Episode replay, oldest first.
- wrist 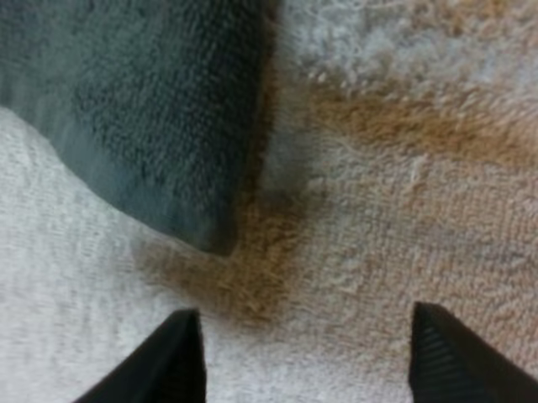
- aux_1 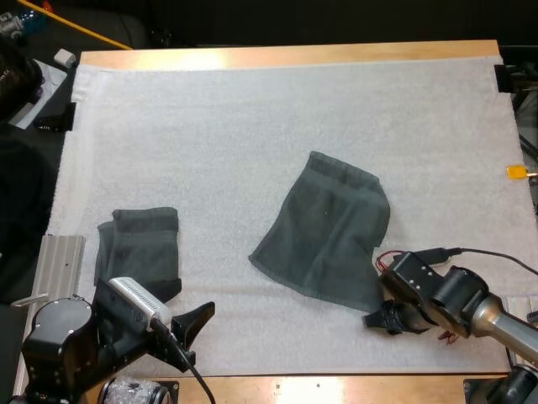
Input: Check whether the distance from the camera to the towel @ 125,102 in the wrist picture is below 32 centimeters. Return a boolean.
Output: true
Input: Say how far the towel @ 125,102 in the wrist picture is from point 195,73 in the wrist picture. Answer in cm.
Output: 2.4 centimeters or so.
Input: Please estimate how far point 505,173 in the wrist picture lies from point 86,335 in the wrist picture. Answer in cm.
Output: The distance is about 14.2 centimeters.
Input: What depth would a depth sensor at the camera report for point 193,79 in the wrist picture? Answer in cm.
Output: 12.9 centimeters.
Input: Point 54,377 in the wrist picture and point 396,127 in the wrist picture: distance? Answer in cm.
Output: Roughly 14.2 centimeters.
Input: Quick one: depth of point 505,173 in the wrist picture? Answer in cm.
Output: I'd say 14.6 centimeters.
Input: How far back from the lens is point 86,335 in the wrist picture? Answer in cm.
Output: I'd estimate 17.3 centimeters.
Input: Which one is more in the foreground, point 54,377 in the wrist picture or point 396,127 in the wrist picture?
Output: Point 396,127 in the wrist picture is closest.
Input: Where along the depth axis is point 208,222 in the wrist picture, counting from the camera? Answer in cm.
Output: Point 208,222 in the wrist picture sits about 14.7 centimeters away.
